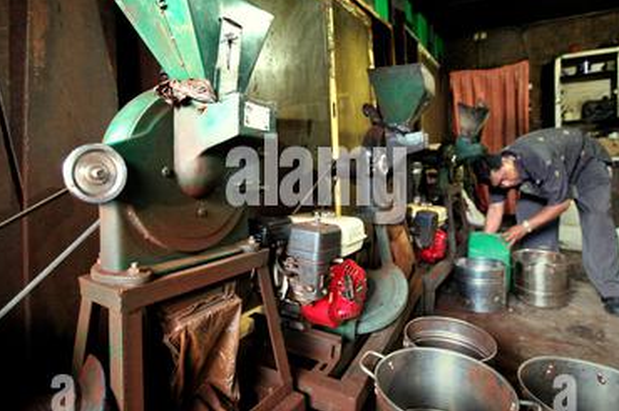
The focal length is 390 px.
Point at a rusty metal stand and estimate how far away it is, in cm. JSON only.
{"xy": [133, 338], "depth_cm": 105.1}
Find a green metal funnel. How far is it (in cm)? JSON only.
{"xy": [193, 19], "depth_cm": 113.6}
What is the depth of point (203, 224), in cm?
130.4
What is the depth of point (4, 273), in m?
1.410
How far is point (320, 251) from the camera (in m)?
1.515
